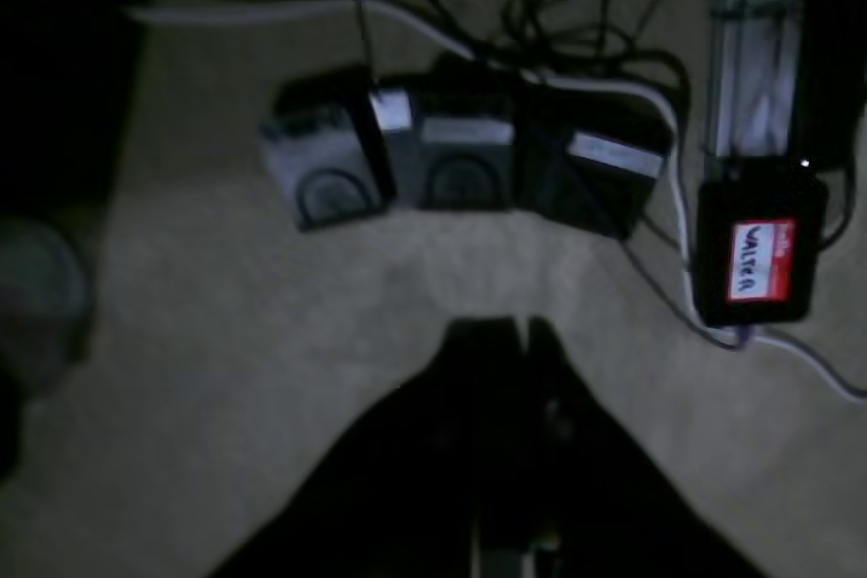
### I'm curious how wide the labelled box is.
A. 10.5 centimetres
B. 3.2 centimetres
C. 5.8 centimetres
A

### What would a ruler say the labelled box is, lengthwise?
A. 15.3 centimetres
B. 23.7 centimetres
C. 9.9 centimetres
A

